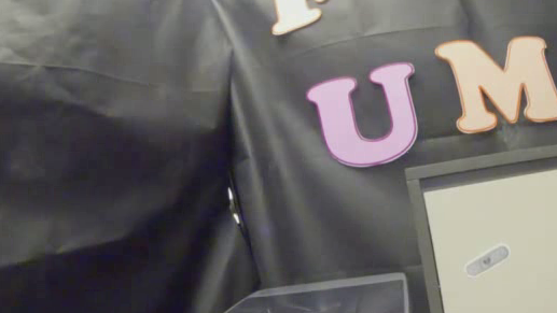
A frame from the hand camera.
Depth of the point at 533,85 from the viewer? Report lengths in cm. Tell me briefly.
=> Along the camera's viewing axis, the point at 533,85 is 68.4 cm out.
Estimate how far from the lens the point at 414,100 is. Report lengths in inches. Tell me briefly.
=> Relative to the camera, the point at 414,100 sits at a depth of 31.0 in.
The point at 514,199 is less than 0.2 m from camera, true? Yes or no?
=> no
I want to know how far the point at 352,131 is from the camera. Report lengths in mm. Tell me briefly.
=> Measured from the camera, the point at 352,131 is 825 mm away.
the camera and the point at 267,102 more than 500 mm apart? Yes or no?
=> yes
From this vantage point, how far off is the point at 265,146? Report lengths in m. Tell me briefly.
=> Along the camera's viewing axis, the point at 265,146 is 0.886 m out.
